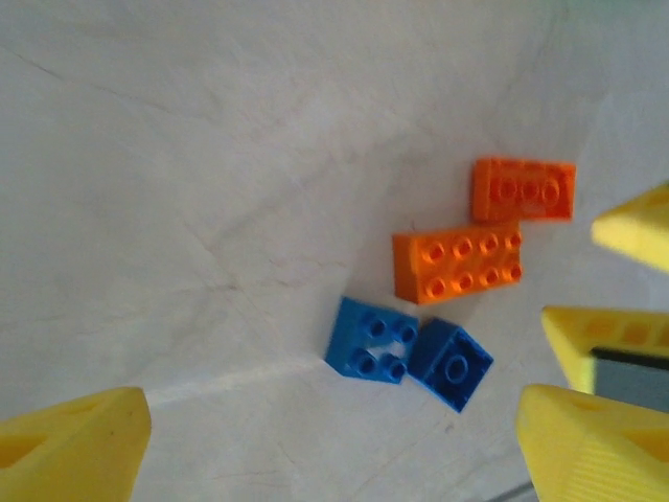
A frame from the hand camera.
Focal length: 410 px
Q: What horizontal direction in the frame should the smaller orange lego at x=442, y=266 be shifted so that it lines up with the gripper?
A: left
Q: Horizontally in the frame, is the stud-up blue lego at x=372, y=340 to the right or left of the hand?
A: right
Q: moving the gripper 20 cm forward: do the fingertips end up short of the smaller orange lego at x=442, y=266?
A: no
